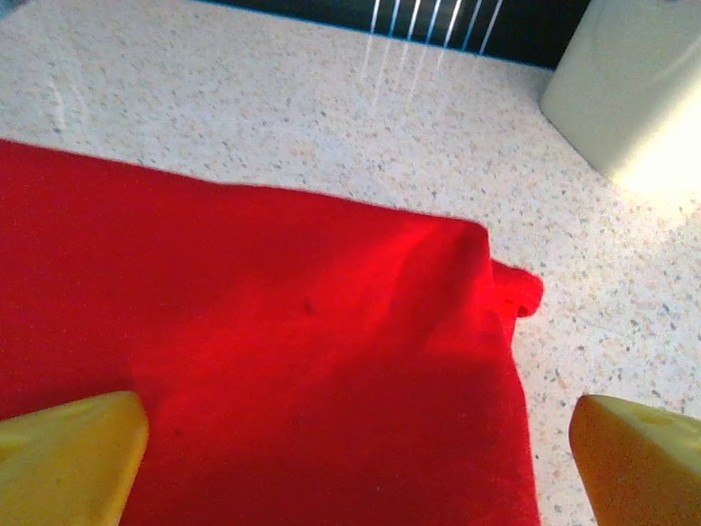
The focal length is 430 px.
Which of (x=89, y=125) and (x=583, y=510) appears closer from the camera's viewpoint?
(x=583, y=510)

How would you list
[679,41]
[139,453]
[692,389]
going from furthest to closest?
[679,41] > [692,389] > [139,453]

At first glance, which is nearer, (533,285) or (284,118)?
(533,285)

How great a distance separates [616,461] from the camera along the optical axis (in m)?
0.078

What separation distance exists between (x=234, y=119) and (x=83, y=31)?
0.152 meters

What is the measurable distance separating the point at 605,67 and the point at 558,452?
0.828 feet

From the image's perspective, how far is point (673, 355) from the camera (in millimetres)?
205

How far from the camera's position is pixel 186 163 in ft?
0.778

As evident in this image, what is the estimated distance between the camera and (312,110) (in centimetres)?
29.1

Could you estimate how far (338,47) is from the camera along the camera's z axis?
1.168 ft

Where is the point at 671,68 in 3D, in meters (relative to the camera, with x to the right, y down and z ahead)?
(0.185, -0.111, 0.242)

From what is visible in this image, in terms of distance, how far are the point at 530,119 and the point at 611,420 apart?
302 mm

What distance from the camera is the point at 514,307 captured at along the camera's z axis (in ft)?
0.525

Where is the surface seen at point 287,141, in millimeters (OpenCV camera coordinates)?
(-39, -75, 264)

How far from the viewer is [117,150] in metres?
0.235

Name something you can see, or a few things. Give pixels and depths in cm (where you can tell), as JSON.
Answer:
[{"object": "cream holder", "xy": [641, 92], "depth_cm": 26.1}, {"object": "folded bright red t-shirt", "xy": [275, 363]}]

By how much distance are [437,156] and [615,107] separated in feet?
0.400

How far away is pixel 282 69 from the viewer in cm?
31.9
